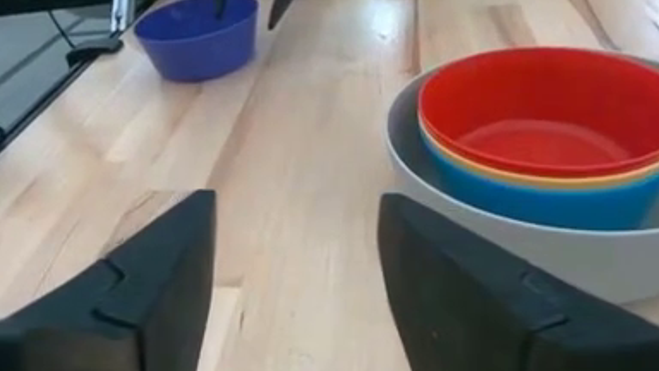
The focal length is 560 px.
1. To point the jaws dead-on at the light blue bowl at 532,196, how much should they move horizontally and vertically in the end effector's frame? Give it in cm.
right by 10 cm; down by 6 cm
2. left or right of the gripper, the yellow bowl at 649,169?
right
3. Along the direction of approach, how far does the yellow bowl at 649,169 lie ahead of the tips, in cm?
10 cm
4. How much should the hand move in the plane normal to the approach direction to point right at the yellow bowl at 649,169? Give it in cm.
right by 15 cm; down by 4 cm
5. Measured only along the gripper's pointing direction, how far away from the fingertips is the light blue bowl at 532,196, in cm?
11 cm
